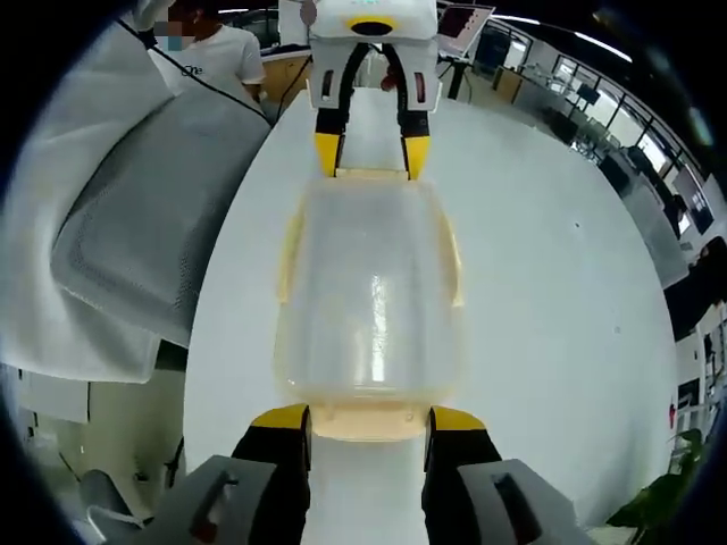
Estimate, in the real 3D scene, the distance from the spot at [406, 332] to the spot at [435, 420]. Straight line: 0.101 m.
Please compute the straight-line distance between the spot at [479, 115] and the spot at [290, 353]. Roughly 0.725 m.
Compare the depth of the spot at [416, 159] and the spot at [525, 179]; which is closer to the camera? The spot at [416, 159] is nearer the lens.
